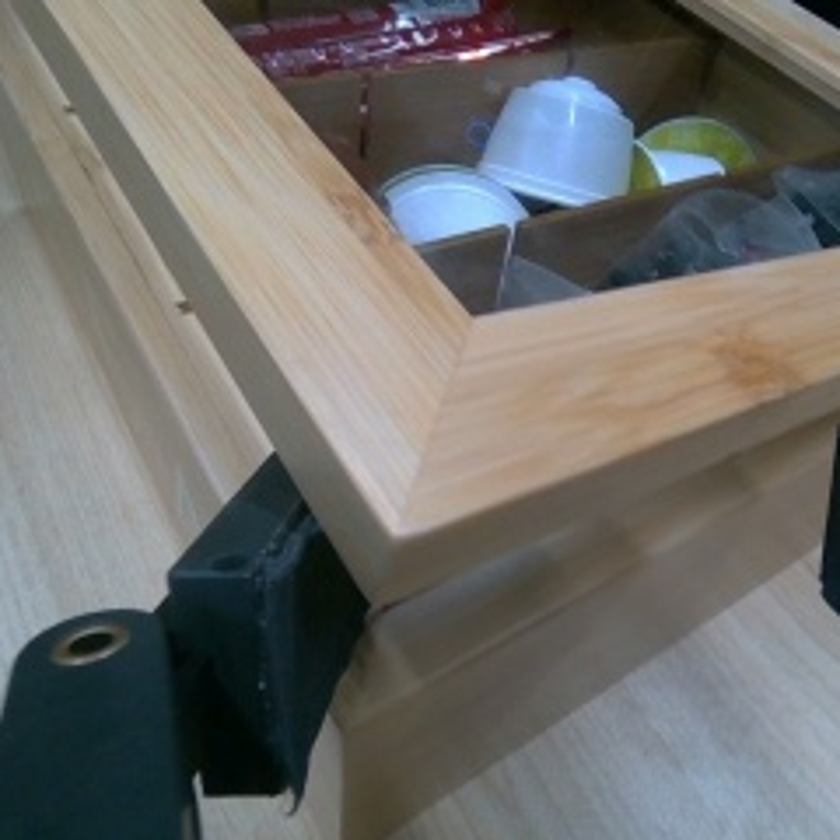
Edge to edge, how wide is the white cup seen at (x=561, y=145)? I'd say 3.8 cm.
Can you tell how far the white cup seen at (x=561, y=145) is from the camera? I'd estimate 20.8 cm.
